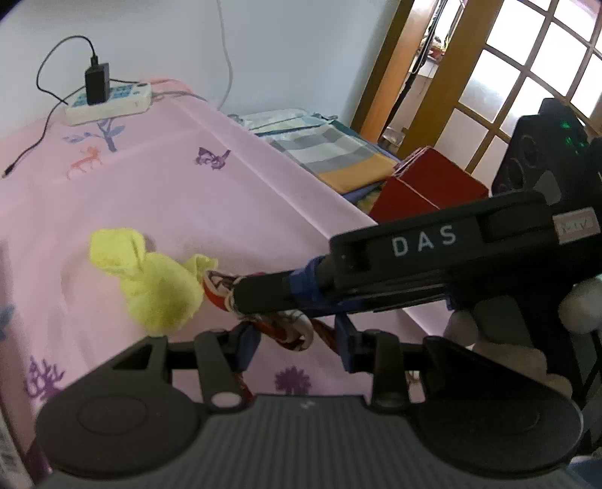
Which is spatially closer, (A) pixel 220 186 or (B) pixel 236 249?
(B) pixel 236 249

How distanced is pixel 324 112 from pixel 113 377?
1175 mm

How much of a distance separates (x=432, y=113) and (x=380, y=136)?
45.0 centimetres

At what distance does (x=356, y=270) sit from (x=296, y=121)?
2.481 feet

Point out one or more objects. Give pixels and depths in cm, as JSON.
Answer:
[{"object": "yellow cloth", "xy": [158, 286], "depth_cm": 16.3}, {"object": "pink bed", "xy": [169, 196], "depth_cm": 26.5}]

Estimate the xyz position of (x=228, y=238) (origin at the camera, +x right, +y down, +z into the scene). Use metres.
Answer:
(-0.076, -0.011, 0.251)

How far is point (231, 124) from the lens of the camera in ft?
1.314

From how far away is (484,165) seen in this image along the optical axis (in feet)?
3.532

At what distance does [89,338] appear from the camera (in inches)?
5.90

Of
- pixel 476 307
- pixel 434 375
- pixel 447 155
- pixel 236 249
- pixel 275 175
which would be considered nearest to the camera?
pixel 434 375

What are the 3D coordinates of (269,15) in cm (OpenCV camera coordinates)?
(-10.9, -61.6, 53.8)

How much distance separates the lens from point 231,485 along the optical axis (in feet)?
0.111

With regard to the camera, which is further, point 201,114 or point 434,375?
point 201,114

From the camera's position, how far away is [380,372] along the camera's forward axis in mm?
73

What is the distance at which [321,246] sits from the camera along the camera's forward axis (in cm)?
27.4

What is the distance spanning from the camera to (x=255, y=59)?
2.060ft

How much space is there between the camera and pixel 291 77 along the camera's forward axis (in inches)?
30.67

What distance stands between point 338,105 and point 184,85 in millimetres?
778
